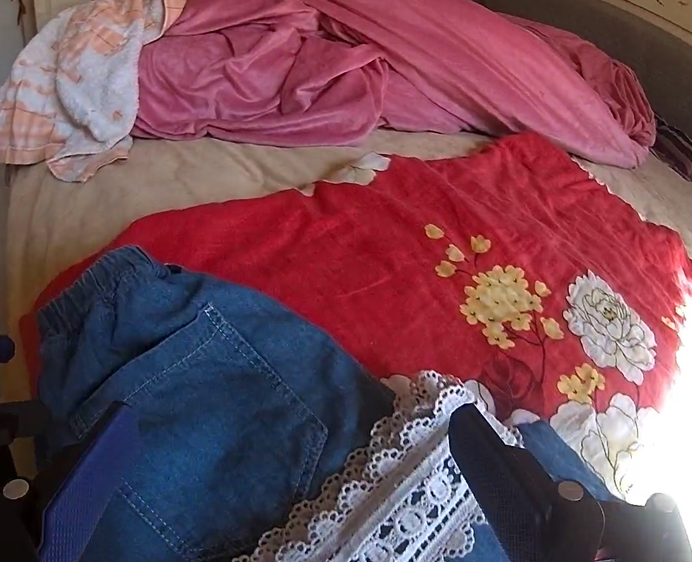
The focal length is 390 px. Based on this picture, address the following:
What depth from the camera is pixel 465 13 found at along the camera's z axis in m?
0.521

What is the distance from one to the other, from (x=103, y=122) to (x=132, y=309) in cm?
38.7

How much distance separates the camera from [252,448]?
6.91 inches

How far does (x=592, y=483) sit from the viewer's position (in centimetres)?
16.2

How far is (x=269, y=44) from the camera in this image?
0.471 metres

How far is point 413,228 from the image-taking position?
0.338m

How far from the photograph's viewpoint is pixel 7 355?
6.70 inches

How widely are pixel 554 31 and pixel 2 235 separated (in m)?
1.977

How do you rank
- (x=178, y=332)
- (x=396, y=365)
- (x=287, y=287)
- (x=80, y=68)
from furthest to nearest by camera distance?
1. (x=80, y=68)
2. (x=287, y=287)
3. (x=396, y=365)
4. (x=178, y=332)

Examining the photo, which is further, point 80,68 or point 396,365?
point 80,68

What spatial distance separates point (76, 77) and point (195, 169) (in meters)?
0.243

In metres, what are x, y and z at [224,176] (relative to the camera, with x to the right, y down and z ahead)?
(-0.131, -0.117, 0.402)

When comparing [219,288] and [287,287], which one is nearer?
[219,288]

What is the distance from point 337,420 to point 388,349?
0.073 metres

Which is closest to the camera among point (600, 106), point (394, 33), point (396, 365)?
point (396, 365)

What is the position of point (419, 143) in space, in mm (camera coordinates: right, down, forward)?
(117, -211, 569)

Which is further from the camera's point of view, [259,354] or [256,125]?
[256,125]

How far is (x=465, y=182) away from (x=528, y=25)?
0.835 metres

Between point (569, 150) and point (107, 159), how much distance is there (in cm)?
80.5

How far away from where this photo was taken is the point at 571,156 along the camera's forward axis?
0.706 meters

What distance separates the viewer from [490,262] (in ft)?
1.057

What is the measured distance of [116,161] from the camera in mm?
395

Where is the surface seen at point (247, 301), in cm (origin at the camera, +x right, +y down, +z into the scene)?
(-5.2, 1.1, 20.4)
